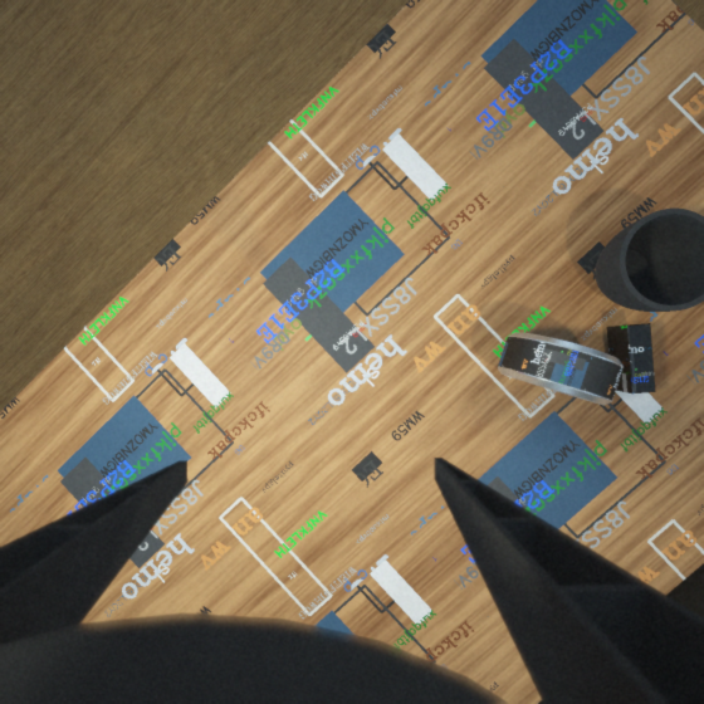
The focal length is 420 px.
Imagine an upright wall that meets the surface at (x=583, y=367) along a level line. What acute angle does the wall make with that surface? 90°
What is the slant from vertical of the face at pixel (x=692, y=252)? 7°
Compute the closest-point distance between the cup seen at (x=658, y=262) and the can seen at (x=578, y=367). 4.4 cm
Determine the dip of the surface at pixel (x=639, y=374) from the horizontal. 1°
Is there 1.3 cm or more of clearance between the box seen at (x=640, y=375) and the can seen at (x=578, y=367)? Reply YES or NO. YES
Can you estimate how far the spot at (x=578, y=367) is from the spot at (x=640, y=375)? 9.0 cm
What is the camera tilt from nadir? 4°
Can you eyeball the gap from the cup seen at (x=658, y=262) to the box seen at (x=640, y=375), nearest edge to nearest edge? 1.0 cm
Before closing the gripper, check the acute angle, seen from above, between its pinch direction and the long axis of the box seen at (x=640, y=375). 85°
